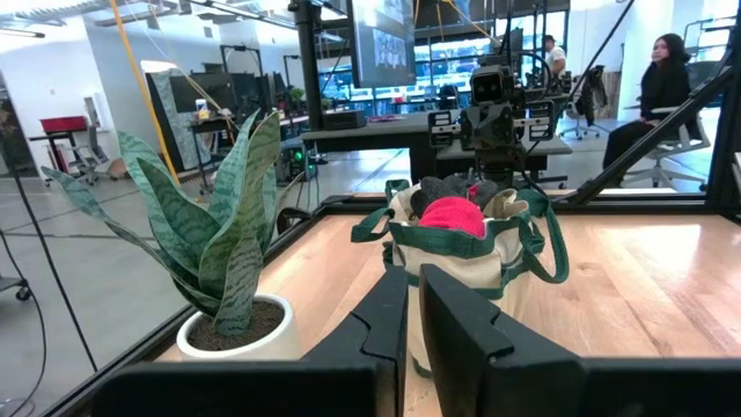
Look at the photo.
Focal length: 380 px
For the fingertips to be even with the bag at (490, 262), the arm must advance 15.3 centimeters.
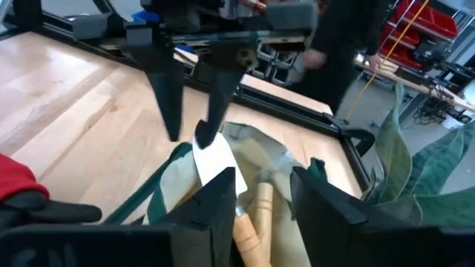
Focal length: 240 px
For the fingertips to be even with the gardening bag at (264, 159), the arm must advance 11.1 centimeters.
